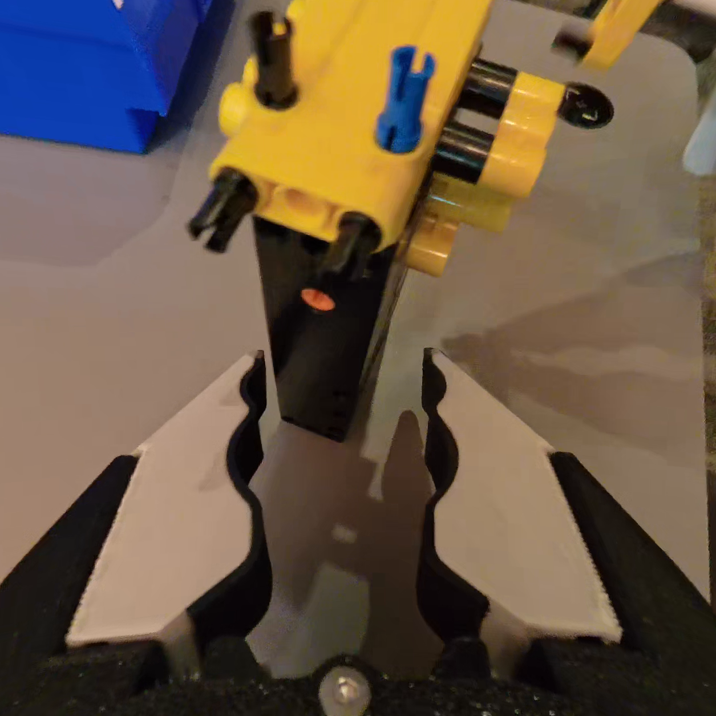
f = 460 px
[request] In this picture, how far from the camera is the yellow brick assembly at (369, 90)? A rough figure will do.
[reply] 6 centimetres.
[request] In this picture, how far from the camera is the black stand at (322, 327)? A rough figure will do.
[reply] 10 centimetres.
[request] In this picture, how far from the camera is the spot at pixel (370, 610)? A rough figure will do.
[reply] 14 centimetres.
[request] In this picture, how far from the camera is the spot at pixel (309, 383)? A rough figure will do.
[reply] 13 centimetres.
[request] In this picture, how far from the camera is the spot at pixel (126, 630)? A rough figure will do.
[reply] 6 centimetres.
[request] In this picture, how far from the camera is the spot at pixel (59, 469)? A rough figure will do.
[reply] 15 centimetres.
